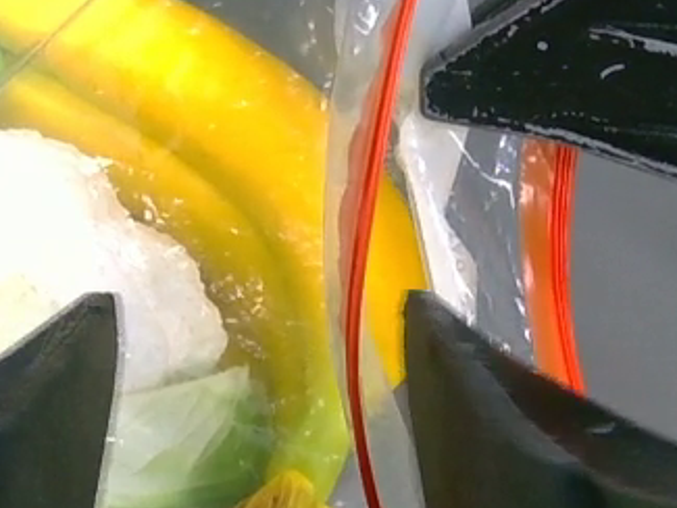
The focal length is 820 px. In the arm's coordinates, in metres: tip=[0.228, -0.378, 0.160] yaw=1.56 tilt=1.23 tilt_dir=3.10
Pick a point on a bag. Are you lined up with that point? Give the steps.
Bag: pixel (40, 123)
Spot straight below the gripper: (225, 406)
Error right in the image ≈ -0.048 m
Error up in the image ≈ 0.047 m
Image right, in the arm's axes = (cos(yaw), sin(yaw)) = (cos(1.56), sin(1.56)) = (0.011, 1.000)
Image up, in the arm's axes = (-sin(yaw), cos(yaw)) = (-1.000, 0.011)
Move = error right × image right + error up × image up = -0.048 × (0.011, 1.000) + 0.047 × (-1.000, 0.011) = (-0.048, -0.047) m
Goal = tip + move = (0.228, -0.378) + (-0.048, -0.047) = (0.180, -0.425) m
Distance to move = √((-0.048)² + (-0.047)²) = 0.067 m
Lined up (within 0.02 m)? 0.067 ≥ 0.02, so no
